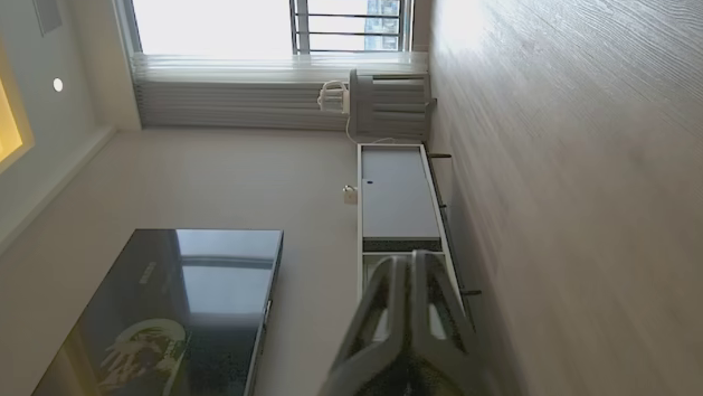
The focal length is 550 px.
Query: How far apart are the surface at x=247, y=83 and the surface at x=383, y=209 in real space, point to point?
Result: ~188 cm.
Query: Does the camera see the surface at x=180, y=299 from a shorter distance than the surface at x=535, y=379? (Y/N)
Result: N.
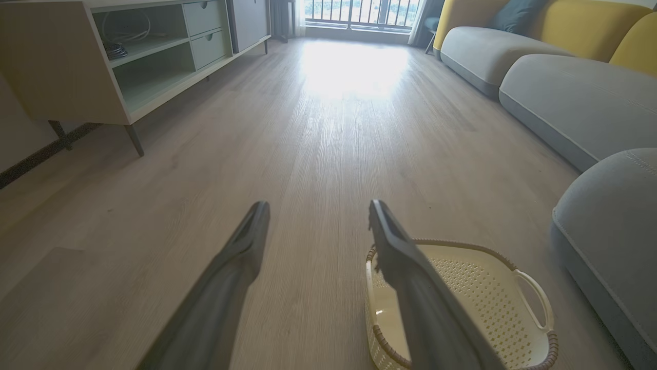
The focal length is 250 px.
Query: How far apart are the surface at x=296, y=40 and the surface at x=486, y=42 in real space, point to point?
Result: ~212 cm.
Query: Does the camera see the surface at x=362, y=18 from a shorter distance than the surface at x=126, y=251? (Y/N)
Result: N.
